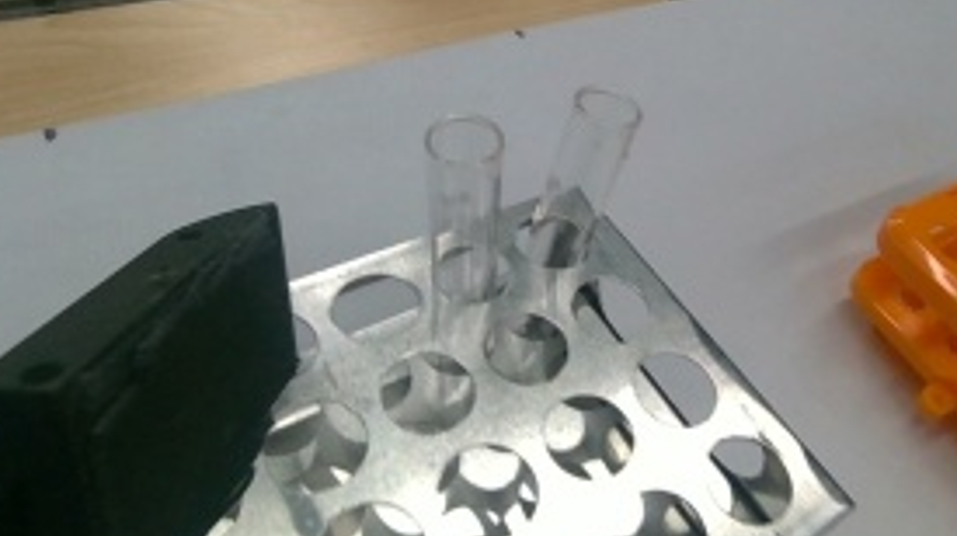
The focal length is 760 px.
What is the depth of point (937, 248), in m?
0.248
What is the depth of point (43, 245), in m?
0.241
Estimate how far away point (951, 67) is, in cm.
42.8
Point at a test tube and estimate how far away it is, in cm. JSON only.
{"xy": [603, 123], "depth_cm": 16.0}
